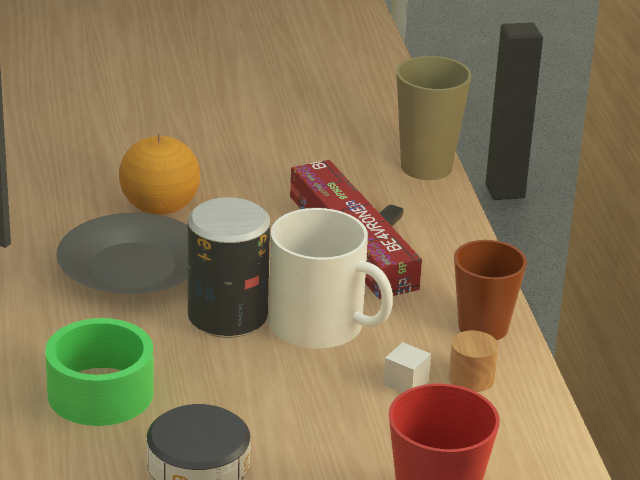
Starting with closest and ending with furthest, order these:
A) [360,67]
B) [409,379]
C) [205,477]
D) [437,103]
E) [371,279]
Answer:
[205,477]
[409,379]
[371,279]
[437,103]
[360,67]

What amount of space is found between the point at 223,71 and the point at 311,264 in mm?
560

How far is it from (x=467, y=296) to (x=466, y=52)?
2314mm

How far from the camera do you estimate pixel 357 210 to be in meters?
1.840

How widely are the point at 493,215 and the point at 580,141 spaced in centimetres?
34.7

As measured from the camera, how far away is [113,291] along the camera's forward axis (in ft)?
5.693

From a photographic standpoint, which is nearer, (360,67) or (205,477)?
(205,477)

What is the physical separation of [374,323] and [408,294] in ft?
0.334

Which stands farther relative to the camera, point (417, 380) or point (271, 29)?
point (271, 29)

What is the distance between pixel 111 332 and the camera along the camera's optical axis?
1645mm

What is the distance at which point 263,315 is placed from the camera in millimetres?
1719

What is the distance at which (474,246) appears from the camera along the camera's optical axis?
67.96 inches

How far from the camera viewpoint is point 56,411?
1.606 m

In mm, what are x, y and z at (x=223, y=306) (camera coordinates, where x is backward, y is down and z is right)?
(-1689, 60, -87)

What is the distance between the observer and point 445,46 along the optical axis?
398.1 centimetres

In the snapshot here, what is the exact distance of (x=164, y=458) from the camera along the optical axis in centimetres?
151.0

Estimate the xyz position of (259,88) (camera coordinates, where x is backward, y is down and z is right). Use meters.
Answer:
(-2.129, -0.172, -0.069)
